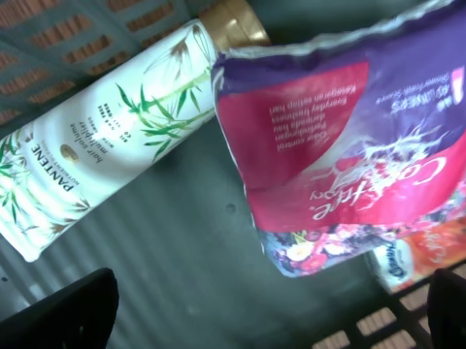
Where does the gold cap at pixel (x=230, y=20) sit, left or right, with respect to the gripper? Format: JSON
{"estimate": "left"}

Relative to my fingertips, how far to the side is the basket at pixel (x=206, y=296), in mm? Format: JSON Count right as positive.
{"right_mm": -47}

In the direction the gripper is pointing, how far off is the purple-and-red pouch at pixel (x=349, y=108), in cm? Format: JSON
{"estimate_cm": 7.4}

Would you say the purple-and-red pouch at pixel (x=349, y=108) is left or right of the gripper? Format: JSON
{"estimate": "right"}

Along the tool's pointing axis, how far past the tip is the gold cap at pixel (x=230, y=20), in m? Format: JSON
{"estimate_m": 0.137}

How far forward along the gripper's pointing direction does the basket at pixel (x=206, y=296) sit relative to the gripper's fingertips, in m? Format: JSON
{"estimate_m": 0.106}

